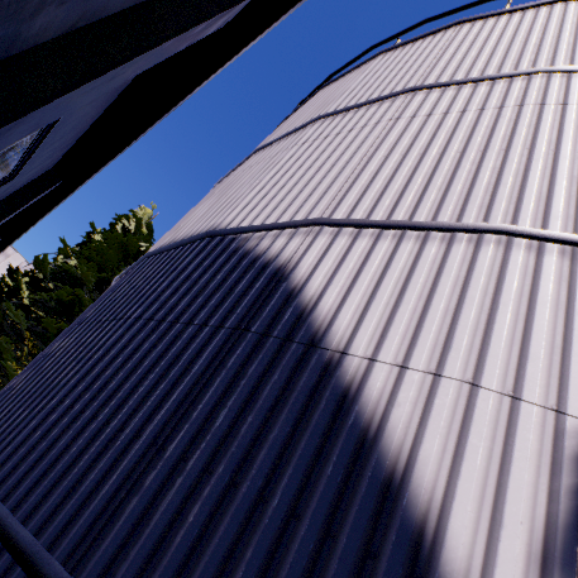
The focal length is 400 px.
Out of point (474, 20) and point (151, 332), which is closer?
point (151, 332)

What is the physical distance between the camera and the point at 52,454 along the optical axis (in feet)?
8.97

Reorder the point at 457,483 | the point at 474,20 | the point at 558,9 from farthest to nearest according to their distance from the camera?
the point at 474,20, the point at 558,9, the point at 457,483

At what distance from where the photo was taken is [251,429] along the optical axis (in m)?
2.32

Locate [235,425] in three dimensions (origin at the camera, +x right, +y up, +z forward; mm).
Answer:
(-320, -801, 2366)

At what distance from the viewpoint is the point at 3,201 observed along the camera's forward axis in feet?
39.3

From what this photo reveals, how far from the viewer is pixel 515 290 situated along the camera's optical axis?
103 inches

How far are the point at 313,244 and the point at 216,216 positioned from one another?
207cm

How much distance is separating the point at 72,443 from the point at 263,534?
1.63 metres

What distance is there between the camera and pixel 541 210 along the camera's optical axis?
311 centimetres

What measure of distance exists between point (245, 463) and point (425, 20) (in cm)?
950

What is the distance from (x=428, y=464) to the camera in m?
1.94

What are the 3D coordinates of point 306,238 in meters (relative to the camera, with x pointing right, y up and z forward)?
(0.14, 0.45, 3.62)

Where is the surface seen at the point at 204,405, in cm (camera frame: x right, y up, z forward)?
(-54, -74, 254)

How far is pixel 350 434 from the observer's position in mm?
2148

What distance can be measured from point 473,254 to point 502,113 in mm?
2357

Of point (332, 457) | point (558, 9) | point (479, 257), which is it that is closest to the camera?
point (332, 457)

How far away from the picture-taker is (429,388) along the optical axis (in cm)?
223

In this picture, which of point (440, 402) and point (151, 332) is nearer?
point (440, 402)

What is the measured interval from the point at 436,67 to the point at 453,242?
13.8 ft

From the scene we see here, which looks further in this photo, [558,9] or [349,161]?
[558,9]

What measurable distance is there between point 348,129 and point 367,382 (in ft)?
13.5

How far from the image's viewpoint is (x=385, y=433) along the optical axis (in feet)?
6.92
